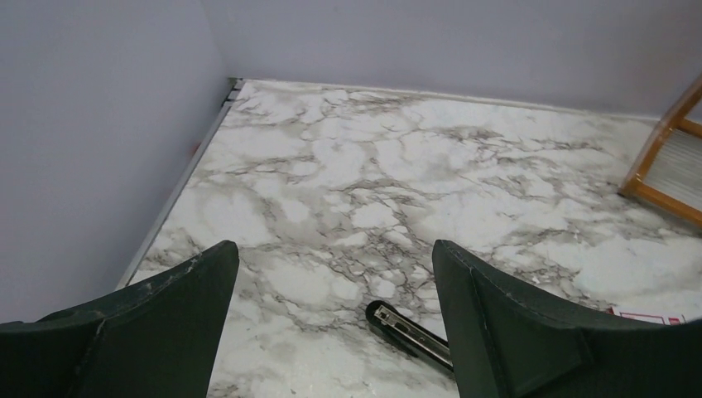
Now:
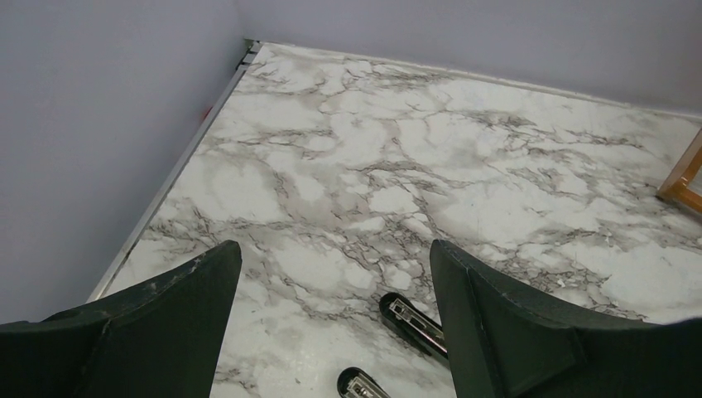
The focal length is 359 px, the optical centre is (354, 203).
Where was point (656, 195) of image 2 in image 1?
[618, 192]
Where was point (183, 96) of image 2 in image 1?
[173, 134]
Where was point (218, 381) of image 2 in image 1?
[217, 396]
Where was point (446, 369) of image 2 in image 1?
[433, 369]
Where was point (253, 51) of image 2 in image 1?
[237, 88]
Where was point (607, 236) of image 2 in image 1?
[575, 233]
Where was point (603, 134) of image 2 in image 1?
[565, 140]
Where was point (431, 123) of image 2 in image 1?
[406, 142]
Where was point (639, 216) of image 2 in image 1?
[604, 213]
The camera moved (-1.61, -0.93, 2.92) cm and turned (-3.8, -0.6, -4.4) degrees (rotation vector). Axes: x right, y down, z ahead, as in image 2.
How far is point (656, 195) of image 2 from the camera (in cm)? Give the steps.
Same point in image 1: (618, 192)
Lens distortion: small
With the camera's turn undone = (618, 192) rotated by (3.8, 0.6, 4.4) degrees = (625, 189)
Parallax in x = 625 − 656 = -31 px
Pixels from centre = 625 − 354 = 271 px
Depth = (focal length × move right − pixels from centre × move ahead) ÷ parallax = (359 × (-1.61) − 271 × 2.92) ÷ (-31) = (-577.99 − 791.32) ÷ (-31) = -1369.31 ÷ (-31) = 44.2 cm
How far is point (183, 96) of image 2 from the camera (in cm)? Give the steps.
Same point in image 1: (173, 134)
Lens distortion: small
With the camera's turn undone = (173, 134) rotated by (3.8, 0.6, 4.4) degrees = (182, 96)
Parallax in x = 182 − 183 = -1 px, too small to triangulate
Depth by eye ≈ 49.0 cm
